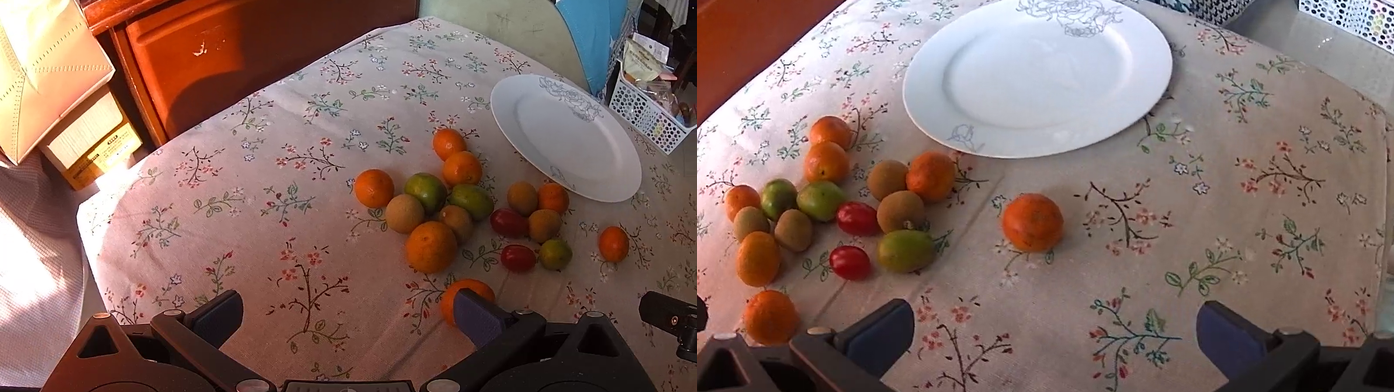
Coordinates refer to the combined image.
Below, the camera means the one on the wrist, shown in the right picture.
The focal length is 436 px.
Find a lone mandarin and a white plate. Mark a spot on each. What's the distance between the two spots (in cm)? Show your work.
Lone mandarin: at (1033, 221), depth ≈ 21.9 cm
White plate: at (1144, 67), depth ≈ 30.3 cm
Gap across the image ≈ 13.3 cm
Depth gap = 30.3 − 21.9 = 8.4 cm
Distance = √(gap across the image² + depth gap²) = √(13.3² + 8.4²) = 15.7 cm
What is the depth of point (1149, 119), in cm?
28.7
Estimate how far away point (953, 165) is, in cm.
25.4
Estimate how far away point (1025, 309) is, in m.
0.21
